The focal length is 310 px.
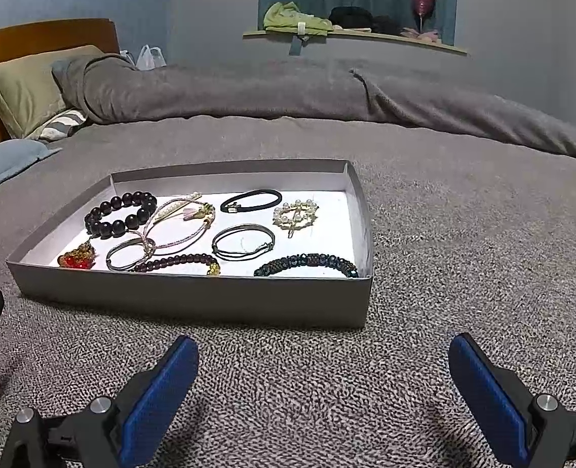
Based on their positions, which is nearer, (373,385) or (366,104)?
(373,385)

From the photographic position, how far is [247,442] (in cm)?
10.8

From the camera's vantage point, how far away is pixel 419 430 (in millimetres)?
104

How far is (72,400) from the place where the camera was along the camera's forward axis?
121mm

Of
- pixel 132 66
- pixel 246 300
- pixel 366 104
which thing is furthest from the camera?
pixel 132 66

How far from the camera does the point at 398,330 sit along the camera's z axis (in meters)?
0.161

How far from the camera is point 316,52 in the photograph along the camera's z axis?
1993mm

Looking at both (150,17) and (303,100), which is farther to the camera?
(150,17)

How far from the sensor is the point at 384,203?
0.304m

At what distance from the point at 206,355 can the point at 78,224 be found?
0.247m

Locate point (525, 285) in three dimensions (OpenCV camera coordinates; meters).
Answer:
(0.175, 0.036, 0.180)

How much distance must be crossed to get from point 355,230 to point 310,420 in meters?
0.156

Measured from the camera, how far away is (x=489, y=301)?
0.565ft

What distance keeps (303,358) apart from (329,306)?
31 mm

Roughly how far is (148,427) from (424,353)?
0.441ft

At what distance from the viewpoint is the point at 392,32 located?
1.978 meters

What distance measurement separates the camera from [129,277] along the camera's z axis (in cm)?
16.7

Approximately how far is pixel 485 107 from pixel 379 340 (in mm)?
723

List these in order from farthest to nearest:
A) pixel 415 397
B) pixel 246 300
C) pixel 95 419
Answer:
pixel 246 300, pixel 415 397, pixel 95 419

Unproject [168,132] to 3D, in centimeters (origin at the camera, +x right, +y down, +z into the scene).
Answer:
(-27.4, -23.0, 64.9)

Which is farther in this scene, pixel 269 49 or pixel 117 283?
pixel 269 49

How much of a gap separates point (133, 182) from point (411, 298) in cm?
33.3

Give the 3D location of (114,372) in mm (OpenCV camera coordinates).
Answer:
(-98, 74, 142)
